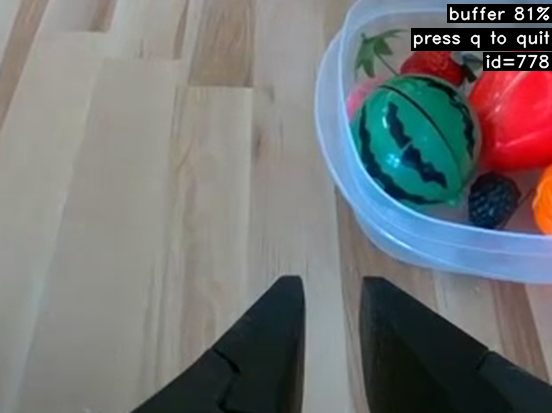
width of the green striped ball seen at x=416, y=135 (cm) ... 5
